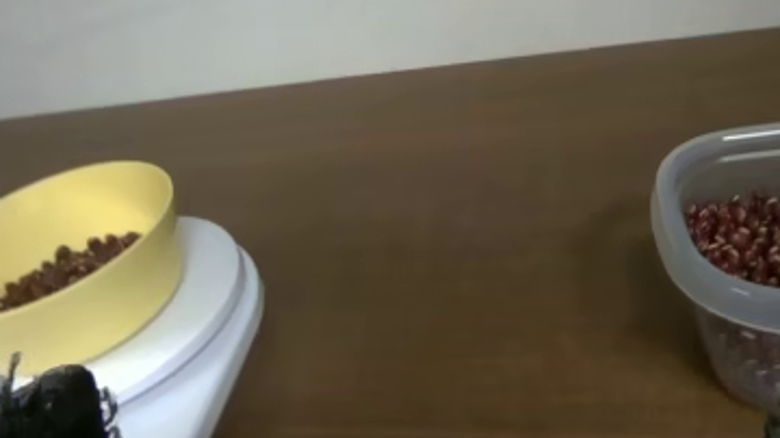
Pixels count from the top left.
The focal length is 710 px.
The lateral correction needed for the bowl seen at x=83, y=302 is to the left.
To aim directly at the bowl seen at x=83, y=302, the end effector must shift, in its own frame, down.
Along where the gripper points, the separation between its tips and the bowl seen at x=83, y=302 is 6 in.
